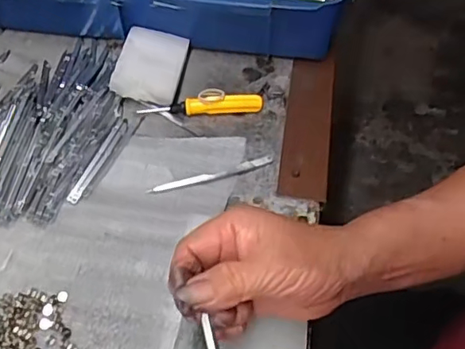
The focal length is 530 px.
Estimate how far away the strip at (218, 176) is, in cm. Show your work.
Edge pixels: (148, 193), (273, 160)
True size across the line of sight ≈ 10.8 cm
Size in the image = √((273 - 148)² + (193 - 160)²) = 129 px
Depth = focal length × true size / size in the image = 530 × 10.8 / 129 = 44.4 cm
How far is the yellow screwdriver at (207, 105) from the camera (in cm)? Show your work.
Edge pixels: (137, 110), (263, 102)
True size across the line of sight ≈ 11.7 cm
Size in the image = √((263 - 137)² + (110 - 102)²) = 126 px
Depth = focal length × true size / size in the image = 530 × 11.7 / 126 = 49.2 cm
